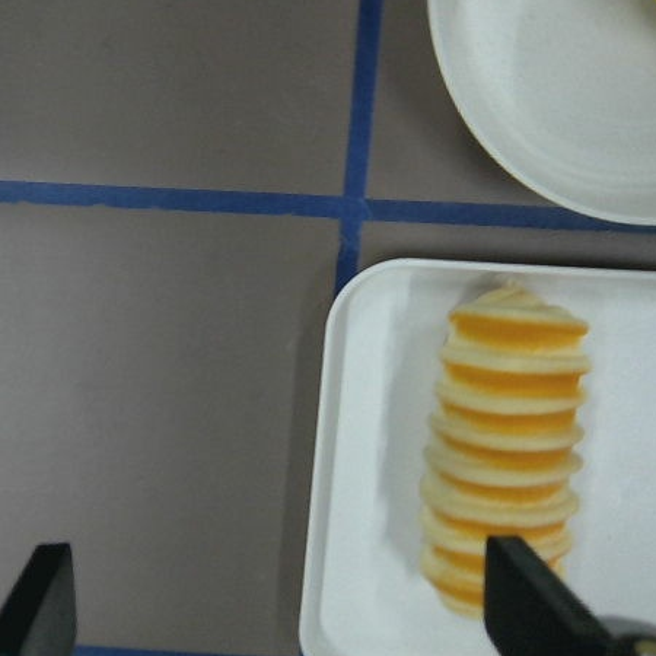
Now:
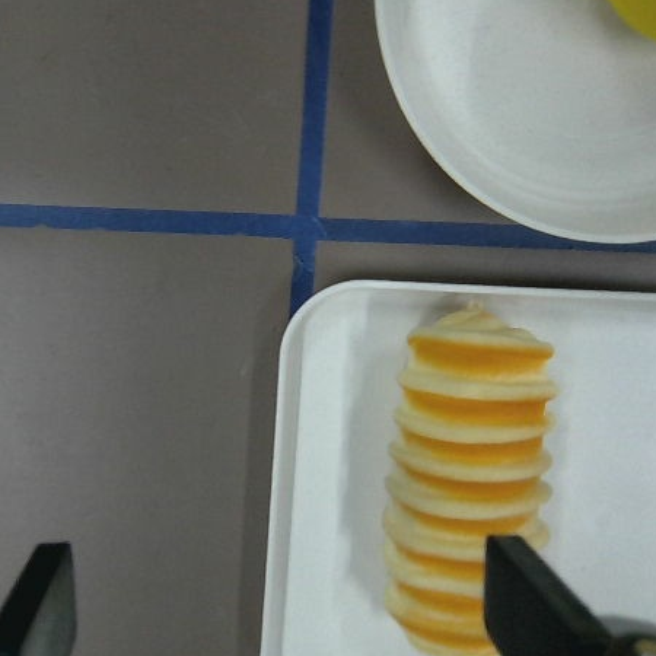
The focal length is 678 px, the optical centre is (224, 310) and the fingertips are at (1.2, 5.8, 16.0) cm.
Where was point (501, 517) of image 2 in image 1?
[535, 485]
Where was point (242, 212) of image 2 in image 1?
[291, 192]
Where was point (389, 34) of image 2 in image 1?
[441, 23]
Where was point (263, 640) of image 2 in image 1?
[302, 603]
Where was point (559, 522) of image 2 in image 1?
[587, 492]
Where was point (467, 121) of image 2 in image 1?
[510, 107]
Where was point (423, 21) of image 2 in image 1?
[471, 10]
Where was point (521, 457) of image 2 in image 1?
[555, 428]
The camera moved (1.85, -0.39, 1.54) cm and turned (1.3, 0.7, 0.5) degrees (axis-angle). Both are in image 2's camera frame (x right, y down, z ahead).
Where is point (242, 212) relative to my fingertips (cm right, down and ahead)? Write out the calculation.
Same point in image 1: (291, 192)
Lens distortion: small
Corrected for the turn = (291, 192) rotated by (-1.3, -0.7, -0.5) degrees = (281, 207)
Disparity in x = 281 − 242 = 39 px
Pixels from centre = 281 − 224 = 57 px
Depth = (focal length × move right − pixels from centre × move ahead) / disparity = (678 × 1.85 − 57 × 1.54) / 39 = (1254.3 − 87.78) / 39 = 1166.52 / 39 = 29.9 cm
Right of the camera = (x − centre x) × depth / focal length = (242 − 224) × 29.9 / 678 = 0.8 cm
Down from the camera = (y − centre y) × depth / focal length = (212 − 310) × 29.9 / 678 = -4.3 cm
From the fingertips = (right, down, depth) − fingertips = (0.8, -4.3, 29.9) − (1.2, 5.8, 16.0) = (-0.4, -10.1, 13.9) cm
Between the fingers? no
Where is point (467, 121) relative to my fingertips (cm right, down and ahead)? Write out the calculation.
Same point in image 1: (510, 107)
Lens distortion: small
Corrected for the turn = (510, 107) rotated by (-1.3, -0.7, -0.5) degrees = (497, 122)
Disparity in x = 497 − 467 = 30 px
Pixels from centre = 497 − 224 = 273 px
Depth = (focal length × move right − pixels from centre × move ahead) / disparity = (678 × 1.85 − 273 × 1.54) / 30 = (1254.3 − 420.42) / 30 = 833.88 / 30 = 27.8 cm
Right of the camera = (x − centre x) × depth / focal length = (467 − 224) × 27.8 / 678 = 10.0 cm
Down from the camera = (y − centre y) × depth / focal length = (121 − 310) × 27.8 / 678 = -7.7 cm
From the fingertips = (right, down, depth) − fingertips = (10.0, -7.7, 27.8) − (1.2, 5.8, 16.0) = (8.8, -13.5, 11.8) cm
Between the fingers? no
